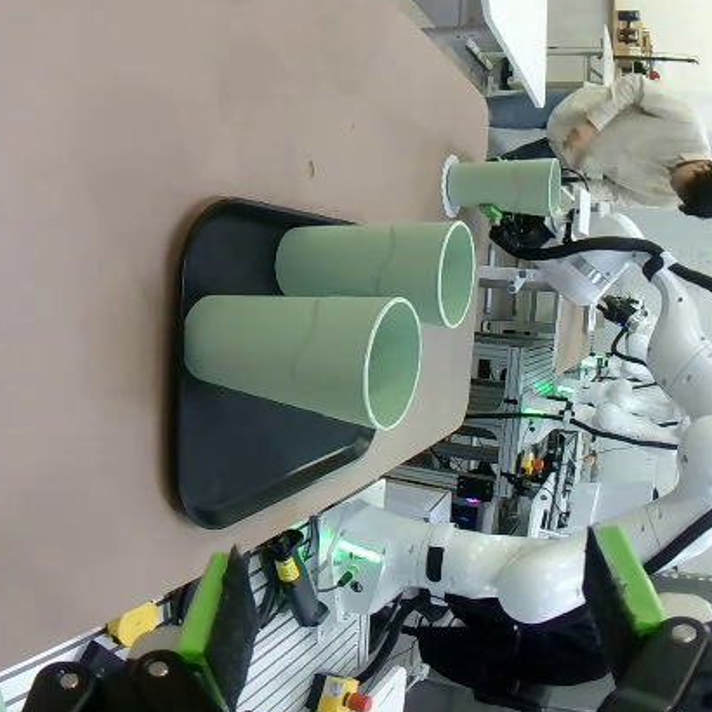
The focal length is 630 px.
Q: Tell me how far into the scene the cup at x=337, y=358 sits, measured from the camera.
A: around 37.3 centimetres
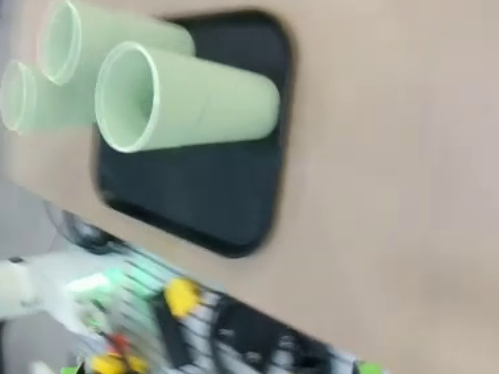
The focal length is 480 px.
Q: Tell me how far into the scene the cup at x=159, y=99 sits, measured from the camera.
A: around 33.4 centimetres
